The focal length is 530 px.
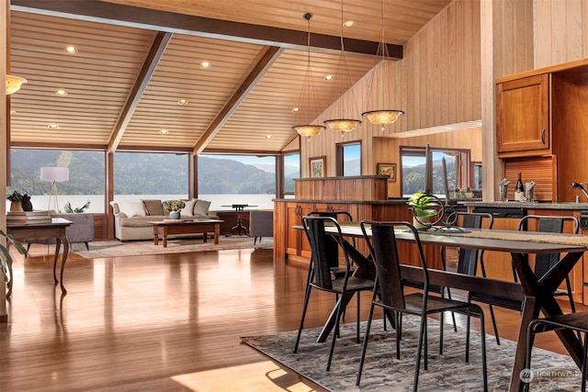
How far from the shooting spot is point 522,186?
5.48m

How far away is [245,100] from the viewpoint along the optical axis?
11.1 metres

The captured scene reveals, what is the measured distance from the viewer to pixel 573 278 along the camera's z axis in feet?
14.9

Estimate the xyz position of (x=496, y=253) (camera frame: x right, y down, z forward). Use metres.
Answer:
(1.98, 0.57, 5.24)

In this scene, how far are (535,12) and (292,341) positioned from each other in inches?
180

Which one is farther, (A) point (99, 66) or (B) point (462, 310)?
(A) point (99, 66)

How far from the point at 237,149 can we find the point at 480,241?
11.2 meters

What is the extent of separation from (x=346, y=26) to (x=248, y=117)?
150 inches

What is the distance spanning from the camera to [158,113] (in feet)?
36.2

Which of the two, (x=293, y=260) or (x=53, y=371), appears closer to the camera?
(x=53, y=371)

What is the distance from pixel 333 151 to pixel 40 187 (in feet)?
21.6

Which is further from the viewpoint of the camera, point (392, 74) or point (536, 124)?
point (392, 74)

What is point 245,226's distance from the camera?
525 inches

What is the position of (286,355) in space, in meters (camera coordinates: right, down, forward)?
(-0.05, 0.97, 3.26)

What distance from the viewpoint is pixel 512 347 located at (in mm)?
3389

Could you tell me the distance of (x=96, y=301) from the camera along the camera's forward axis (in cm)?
502

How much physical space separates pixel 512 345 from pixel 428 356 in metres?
0.62

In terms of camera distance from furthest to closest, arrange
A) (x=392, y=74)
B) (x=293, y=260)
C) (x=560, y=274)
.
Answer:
(x=392, y=74)
(x=293, y=260)
(x=560, y=274)

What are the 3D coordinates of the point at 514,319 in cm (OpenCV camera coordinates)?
(170, 96, 414)

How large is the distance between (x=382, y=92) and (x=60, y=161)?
294 inches

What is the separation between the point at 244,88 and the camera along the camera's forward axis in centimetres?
1011

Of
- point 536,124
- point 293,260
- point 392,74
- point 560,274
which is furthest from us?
point 392,74

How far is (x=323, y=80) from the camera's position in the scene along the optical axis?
1082 cm
